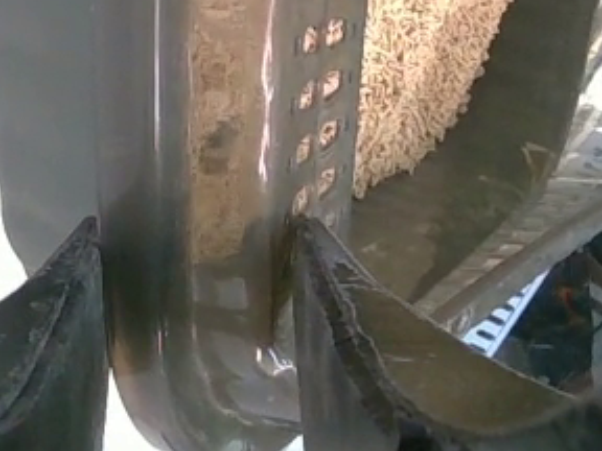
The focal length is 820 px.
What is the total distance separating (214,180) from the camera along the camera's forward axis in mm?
126

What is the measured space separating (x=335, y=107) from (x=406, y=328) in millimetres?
75

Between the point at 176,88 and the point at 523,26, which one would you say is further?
the point at 523,26

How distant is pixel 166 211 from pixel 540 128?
0.284 metres

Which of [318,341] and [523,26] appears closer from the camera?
[318,341]

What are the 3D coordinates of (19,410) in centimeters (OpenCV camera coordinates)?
(-2.5, 1.6, 7.1)

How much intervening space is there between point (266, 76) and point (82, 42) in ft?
0.116

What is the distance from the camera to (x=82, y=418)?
0.103 m

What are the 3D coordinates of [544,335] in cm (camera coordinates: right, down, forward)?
(16.3, 7.3, 58.1)

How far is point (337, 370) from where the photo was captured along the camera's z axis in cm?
8.9

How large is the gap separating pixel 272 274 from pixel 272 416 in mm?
28

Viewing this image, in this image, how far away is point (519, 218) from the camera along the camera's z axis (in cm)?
36.1

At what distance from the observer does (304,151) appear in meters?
0.147

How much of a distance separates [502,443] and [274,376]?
9.8cm

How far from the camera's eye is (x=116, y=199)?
0.125 metres

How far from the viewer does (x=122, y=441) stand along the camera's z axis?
1.464 feet

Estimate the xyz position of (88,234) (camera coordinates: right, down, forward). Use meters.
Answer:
(-0.034, 0.002, 0.130)

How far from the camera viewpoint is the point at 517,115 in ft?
1.241

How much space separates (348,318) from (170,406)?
0.048 meters

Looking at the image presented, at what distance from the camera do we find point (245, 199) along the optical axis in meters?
0.129
